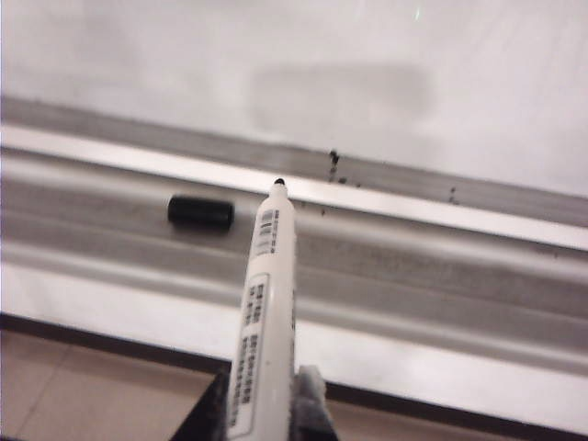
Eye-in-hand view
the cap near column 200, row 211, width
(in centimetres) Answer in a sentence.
The width across the cap near column 200, row 211 works out to 1.9 centimetres.

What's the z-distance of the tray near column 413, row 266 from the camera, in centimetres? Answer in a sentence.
The distance between the lens and the tray near column 413, row 266 is 21.5 centimetres.

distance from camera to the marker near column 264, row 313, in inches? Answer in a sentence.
The depth of the marker near column 264, row 313 is 4.1 inches.

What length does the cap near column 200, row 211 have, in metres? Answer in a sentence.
The longest visible dimension of the cap near column 200, row 211 is 0.034 metres.

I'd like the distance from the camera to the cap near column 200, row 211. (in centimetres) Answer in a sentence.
From the lens, the cap near column 200, row 211 is about 21.7 centimetres away.

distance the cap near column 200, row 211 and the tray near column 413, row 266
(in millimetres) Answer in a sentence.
Taking depth into account, the cap near column 200, row 211 and the tray near column 413, row 266 are 114 millimetres apart.

